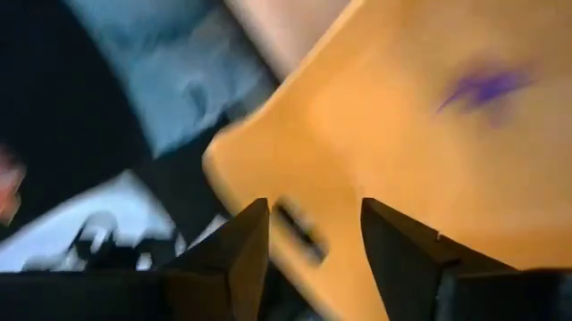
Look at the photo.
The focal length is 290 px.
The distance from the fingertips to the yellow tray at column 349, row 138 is 8.4 centimetres.
